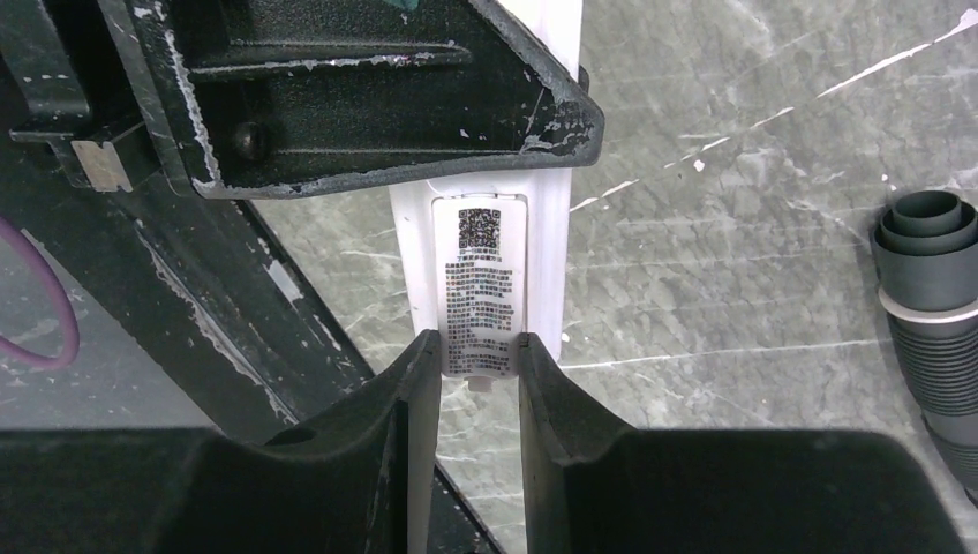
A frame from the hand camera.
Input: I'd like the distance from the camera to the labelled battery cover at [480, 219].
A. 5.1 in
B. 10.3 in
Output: A.
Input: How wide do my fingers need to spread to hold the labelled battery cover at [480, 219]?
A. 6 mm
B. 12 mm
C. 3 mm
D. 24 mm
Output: D.
